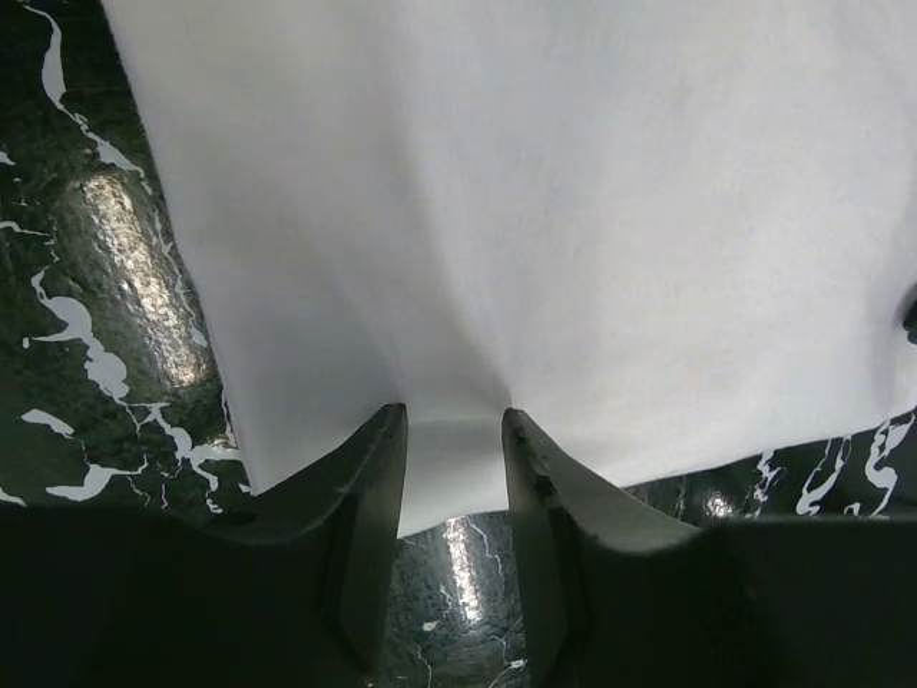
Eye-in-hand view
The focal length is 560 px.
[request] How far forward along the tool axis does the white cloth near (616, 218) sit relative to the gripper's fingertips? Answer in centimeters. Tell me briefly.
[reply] 4 centimetres.
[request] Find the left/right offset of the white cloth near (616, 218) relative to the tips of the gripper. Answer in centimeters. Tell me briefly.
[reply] 4 centimetres to the right or so.
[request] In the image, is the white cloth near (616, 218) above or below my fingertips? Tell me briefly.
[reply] In the image, the white cloth near (616, 218) is above the fingertips.
